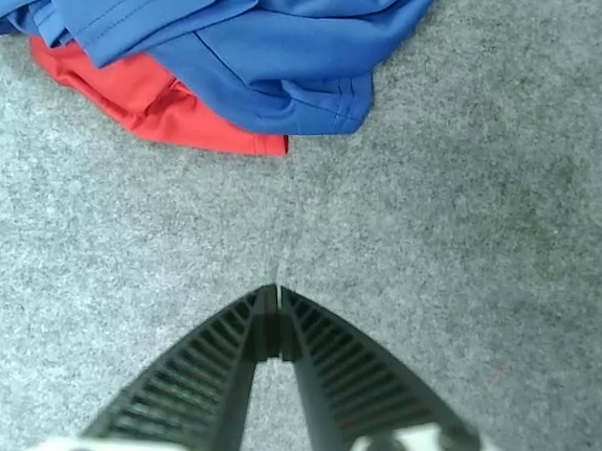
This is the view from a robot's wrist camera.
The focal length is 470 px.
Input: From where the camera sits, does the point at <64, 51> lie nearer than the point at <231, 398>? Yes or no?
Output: No
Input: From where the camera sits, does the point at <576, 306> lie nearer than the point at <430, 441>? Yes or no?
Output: No
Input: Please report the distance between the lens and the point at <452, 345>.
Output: About 9.9in
